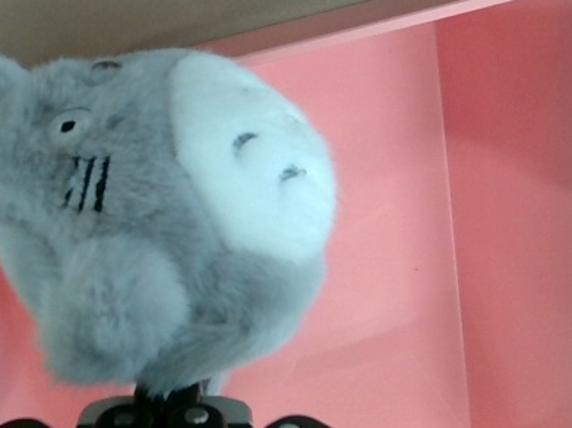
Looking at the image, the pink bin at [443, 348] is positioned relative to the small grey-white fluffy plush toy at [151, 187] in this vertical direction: down.
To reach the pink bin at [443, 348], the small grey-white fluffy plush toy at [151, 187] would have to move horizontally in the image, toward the right.
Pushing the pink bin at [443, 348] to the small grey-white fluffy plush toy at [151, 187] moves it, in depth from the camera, closer
